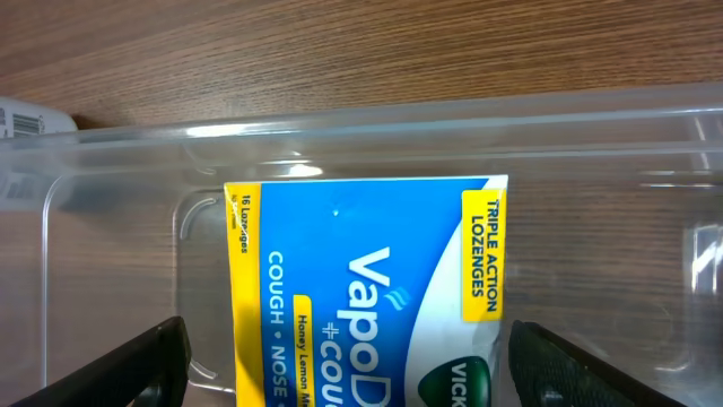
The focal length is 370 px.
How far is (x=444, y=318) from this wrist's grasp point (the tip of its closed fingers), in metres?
0.024

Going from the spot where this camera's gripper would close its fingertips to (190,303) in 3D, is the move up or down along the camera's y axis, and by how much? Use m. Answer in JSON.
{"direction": "down", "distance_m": 0.023}

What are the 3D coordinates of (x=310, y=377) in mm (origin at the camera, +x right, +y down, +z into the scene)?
(-14, 50, 105)

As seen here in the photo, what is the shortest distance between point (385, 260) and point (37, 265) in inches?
10.51

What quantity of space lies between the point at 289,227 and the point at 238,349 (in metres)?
0.041

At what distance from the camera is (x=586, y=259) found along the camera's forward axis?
15.5 cm

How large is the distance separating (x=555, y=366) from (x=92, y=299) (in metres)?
0.263

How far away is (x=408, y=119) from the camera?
17.7 centimetres

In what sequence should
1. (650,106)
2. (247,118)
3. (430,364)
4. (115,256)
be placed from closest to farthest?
(430,364)
(650,106)
(247,118)
(115,256)

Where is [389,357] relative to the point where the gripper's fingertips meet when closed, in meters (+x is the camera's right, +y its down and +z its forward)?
(0.009, 0.008, 0.005)

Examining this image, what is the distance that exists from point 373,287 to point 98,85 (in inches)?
9.40

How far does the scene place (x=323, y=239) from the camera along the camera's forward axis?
0.104 meters

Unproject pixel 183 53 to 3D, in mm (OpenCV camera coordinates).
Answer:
(-104, -88, 216)

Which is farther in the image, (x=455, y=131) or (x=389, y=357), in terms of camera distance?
(x=455, y=131)

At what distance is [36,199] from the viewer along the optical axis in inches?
8.63

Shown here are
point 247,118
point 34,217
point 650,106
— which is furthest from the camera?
point 34,217

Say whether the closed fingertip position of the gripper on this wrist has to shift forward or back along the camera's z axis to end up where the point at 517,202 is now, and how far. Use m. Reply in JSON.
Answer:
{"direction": "forward", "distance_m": 0.068}

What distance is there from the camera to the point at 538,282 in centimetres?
16.0

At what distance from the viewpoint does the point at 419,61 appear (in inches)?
6.95

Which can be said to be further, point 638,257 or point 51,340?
point 51,340

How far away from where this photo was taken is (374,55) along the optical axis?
18.3 cm

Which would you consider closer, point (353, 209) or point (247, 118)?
point (353, 209)

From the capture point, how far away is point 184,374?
0.093 metres

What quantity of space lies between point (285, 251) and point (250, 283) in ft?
0.049

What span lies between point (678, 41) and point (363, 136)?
0.449 ft

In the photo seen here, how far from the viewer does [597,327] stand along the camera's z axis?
6.05 inches

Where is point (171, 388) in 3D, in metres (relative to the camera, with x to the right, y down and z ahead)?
(-0.044, 0.044, 0.085)
